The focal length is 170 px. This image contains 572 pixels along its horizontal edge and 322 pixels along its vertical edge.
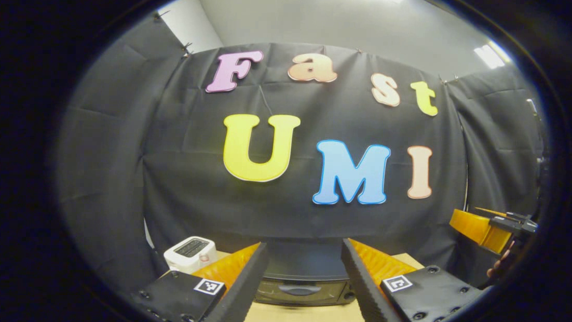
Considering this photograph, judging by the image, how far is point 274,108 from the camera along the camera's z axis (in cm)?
79.1

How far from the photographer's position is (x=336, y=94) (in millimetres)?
770

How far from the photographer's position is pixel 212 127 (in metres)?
0.774

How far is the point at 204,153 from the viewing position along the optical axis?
0.762m

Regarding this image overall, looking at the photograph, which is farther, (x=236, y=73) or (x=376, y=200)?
(x=236, y=73)

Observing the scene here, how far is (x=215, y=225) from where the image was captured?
2.453 feet

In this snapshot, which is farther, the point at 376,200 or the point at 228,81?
the point at 228,81

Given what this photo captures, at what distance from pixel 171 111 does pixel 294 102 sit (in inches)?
28.11

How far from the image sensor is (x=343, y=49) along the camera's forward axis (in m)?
0.788

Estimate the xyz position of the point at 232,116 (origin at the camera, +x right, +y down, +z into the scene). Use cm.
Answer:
(-26.4, -24.9, 76.5)

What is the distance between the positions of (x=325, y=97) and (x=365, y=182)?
0.524m

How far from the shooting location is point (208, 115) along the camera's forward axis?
2.549 feet

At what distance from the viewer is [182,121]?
764 millimetres

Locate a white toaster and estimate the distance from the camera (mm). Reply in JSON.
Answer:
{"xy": [192, 249], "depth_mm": 446}

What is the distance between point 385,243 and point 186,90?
4.984 ft

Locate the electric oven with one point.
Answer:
(300, 283)

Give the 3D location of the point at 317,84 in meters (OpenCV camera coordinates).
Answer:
(0.161, -0.467, 0.789)

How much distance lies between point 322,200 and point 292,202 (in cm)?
14.4
